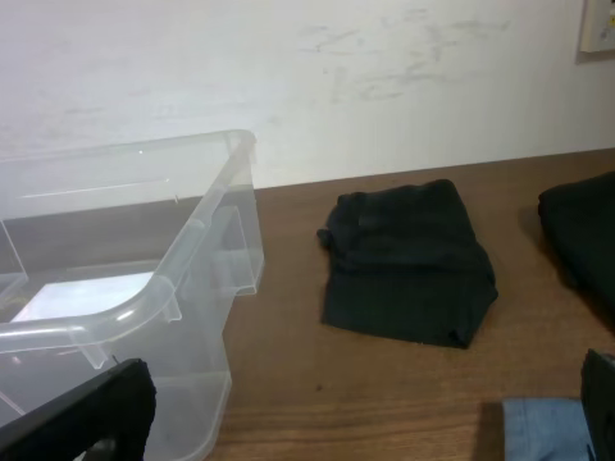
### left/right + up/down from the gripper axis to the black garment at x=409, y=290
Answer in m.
You'd move 0.048 m right and 0.121 m down.

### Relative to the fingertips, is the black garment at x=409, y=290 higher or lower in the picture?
In the picture, the black garment at x=409, y=290 appears higher than the fingertips.

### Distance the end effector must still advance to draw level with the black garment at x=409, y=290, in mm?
About 225 mm, forward only.

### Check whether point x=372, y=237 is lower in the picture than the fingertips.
No.

